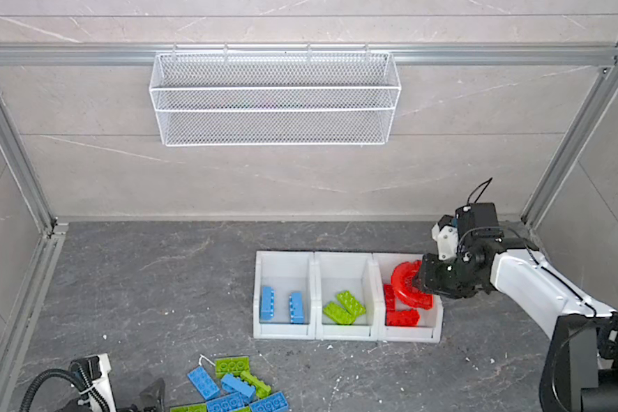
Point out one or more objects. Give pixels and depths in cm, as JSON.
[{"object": "blue lego brick right low", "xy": [297, 308], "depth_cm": 103.1}, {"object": "blue lego brick right upright", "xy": [268, 294], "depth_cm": 105.1}]
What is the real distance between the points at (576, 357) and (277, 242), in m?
0.740
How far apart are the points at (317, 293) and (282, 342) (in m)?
0.121
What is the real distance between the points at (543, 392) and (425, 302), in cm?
40.5
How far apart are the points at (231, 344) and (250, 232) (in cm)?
30.8
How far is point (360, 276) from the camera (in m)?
1.106
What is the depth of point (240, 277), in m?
1.128
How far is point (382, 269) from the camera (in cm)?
104.3
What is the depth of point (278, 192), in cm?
120.9
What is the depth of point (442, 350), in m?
1.011
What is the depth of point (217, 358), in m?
1.005
